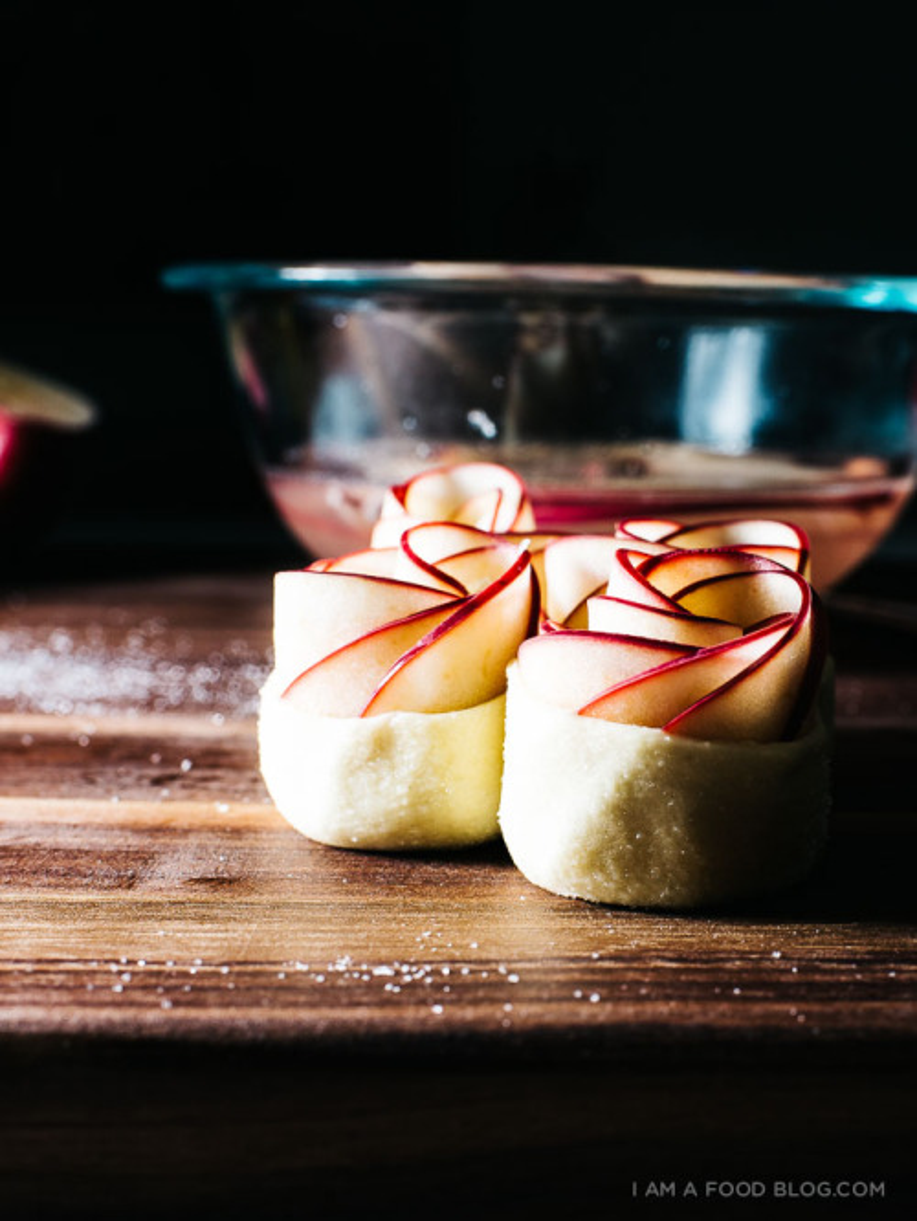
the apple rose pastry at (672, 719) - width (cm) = 6
